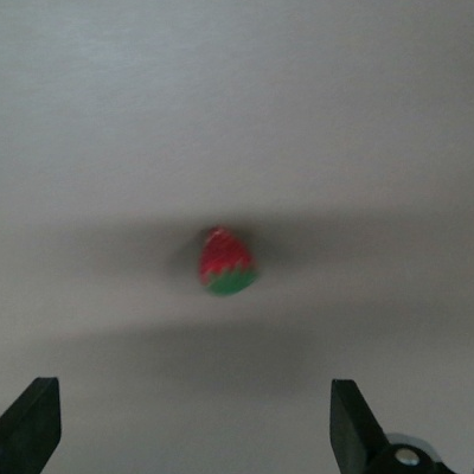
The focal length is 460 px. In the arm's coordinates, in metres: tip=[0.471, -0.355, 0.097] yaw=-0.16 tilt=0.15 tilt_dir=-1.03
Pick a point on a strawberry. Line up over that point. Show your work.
Strawberry: at (228, 267)
Going straight down, the gripper lands at: (190, 292)
Gap right in the image ≈ 0.020 m
Gap up in the image ≈ 0.021 m
Image right, in the arm's axes = (cos(yaw), sin(yaw)) = (cos(-0.16), sin(-0.16)) = (0.987, -0.159)
Image up, in the arm's axes = (-sin(yaw), cos(yaw)) = (0.159, 0.987)
Move = gap right × image right + gap up × image up = 0.020 × (0.987, -0.159) + 0.021 × (0.159, 0.987) = (0.023, 0.018) m
New position = tip + move = (0.471, -0.355) + (0.023, 0.018) = (0.494, -0.337) m
Length of the move = √(0.023² + 0.018²) = 0.029 m
Lined up before the move (within 0.02 m)? 0.029 ≥ 0.02, so no
